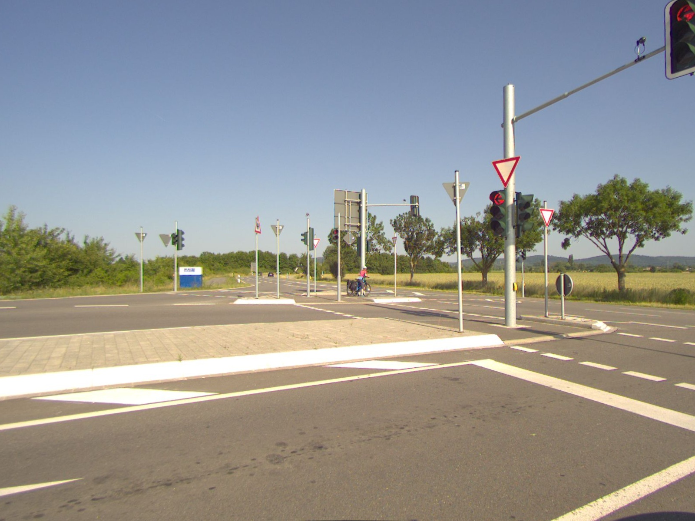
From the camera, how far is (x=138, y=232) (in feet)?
69.9

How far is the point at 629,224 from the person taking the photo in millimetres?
35264

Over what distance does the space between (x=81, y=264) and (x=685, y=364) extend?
3941 centimetres

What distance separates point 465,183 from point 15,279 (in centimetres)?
2937

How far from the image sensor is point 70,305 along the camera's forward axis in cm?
1263

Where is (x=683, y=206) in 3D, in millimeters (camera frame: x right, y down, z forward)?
(25078, -3900, 31609)

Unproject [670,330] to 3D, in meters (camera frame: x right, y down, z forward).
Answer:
(7.78, 1.63, 10.22)

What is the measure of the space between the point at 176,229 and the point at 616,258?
3242 centimetres

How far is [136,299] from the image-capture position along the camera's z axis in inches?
608

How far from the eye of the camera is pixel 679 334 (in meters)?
9.67

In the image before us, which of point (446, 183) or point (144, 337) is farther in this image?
point (446, 183)

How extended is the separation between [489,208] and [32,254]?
3134cm

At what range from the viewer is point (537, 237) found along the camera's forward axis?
4141cm

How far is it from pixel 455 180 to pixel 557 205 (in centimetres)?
2968

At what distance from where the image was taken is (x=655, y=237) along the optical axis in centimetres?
3395

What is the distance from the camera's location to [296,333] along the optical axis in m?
7.79

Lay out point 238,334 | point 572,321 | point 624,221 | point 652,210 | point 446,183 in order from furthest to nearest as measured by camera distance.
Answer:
point 624,221, point 652,210, point 572,321, point 446,183, point 238,334

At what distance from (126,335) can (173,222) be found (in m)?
18.6

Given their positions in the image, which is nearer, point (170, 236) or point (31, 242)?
point (170, 236)

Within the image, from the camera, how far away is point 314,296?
2011 centimetres

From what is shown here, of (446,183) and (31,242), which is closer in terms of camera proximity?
(446,183)

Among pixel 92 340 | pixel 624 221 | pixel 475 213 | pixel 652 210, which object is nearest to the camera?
pixel 92 340

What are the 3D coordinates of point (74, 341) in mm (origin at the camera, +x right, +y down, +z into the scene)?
(-4246, 1204, 6684)
